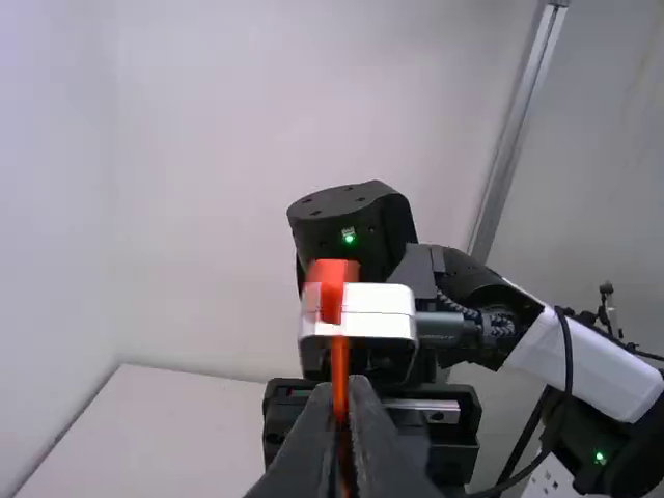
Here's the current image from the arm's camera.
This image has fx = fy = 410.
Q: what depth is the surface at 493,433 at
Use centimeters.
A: approx. 109.0 cm
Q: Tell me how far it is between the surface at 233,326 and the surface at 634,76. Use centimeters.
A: approx. 100.9 cm
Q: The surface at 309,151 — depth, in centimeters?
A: approx. 84.2 cm
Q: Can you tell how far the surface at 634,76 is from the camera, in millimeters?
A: approx. 792 mm
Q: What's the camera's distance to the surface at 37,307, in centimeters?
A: approx. 66.5 cm
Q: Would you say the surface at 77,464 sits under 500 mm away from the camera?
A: no
